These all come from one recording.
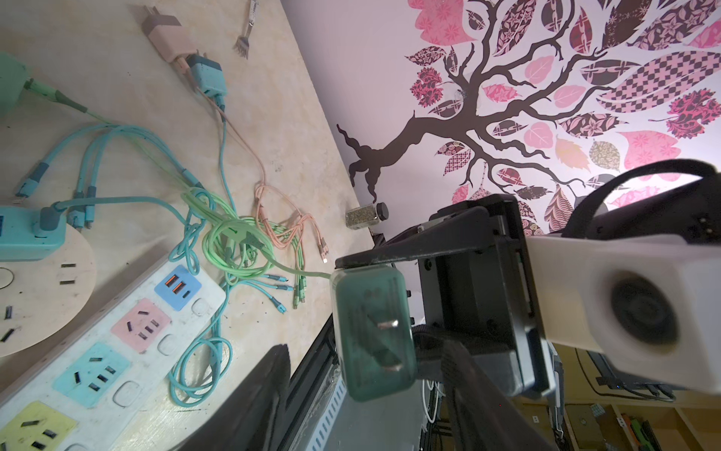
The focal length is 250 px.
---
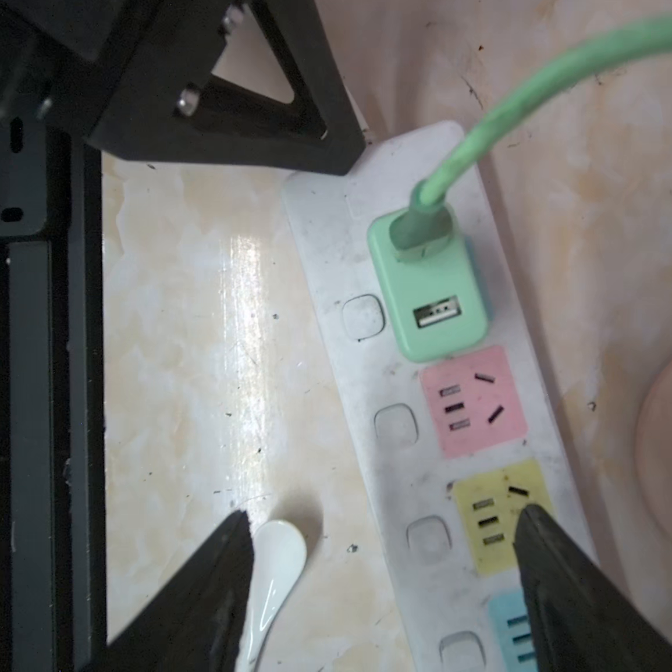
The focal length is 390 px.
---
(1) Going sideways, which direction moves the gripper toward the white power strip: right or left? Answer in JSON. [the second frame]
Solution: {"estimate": "right"}
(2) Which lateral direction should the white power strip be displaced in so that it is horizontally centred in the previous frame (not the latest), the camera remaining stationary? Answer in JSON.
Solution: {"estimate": "right"}
